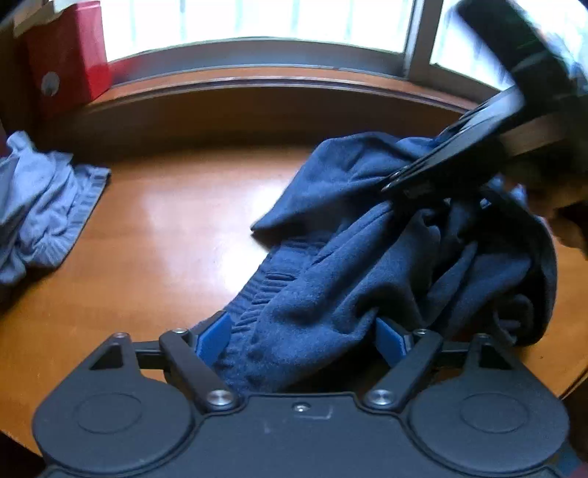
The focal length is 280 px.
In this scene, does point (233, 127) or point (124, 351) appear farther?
point (233, 127)

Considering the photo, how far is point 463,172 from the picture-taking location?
0.111 m

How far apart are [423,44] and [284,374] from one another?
0.533 meters

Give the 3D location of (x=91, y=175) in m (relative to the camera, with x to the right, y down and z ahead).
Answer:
(-0.276, -0.101, 0.272)

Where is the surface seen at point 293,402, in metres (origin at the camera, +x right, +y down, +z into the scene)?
(-0.002, 0.036, 0.059)

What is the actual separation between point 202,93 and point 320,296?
0.328 meters

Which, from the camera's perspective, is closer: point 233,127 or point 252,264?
point 252,264

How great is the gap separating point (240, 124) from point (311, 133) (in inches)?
4.09

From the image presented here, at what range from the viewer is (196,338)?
10.0 centimetres

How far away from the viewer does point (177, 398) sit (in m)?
0.056

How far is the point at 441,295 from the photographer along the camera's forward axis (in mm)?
137

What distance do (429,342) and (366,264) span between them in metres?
0.066

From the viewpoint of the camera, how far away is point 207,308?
0.200 meters

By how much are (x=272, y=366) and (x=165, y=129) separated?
14.44 inches

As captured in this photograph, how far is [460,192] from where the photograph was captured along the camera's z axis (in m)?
0.122

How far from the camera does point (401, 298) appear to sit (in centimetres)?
12.9

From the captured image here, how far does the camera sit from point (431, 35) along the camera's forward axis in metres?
0.326

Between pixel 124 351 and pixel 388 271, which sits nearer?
pixel 124 351

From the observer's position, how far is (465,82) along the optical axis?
40.0 cm

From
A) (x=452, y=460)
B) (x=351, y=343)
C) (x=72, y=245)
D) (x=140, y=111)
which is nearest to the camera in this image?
(x=452, y=460)

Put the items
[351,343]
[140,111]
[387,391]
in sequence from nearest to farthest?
1. [387,391]
2. [351,343]
3. [140,111]

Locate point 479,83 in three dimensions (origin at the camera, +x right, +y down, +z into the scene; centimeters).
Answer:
(37.2, -35.4, 39.9)

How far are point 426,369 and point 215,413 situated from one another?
0.063 metres
